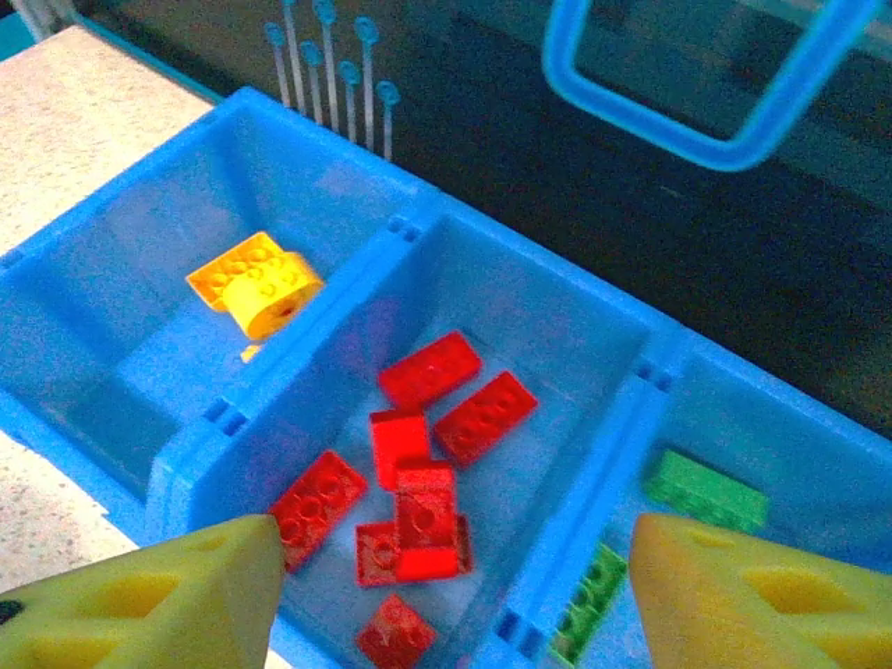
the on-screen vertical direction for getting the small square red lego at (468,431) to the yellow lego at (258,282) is up
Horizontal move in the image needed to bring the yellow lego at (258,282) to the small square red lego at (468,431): right.
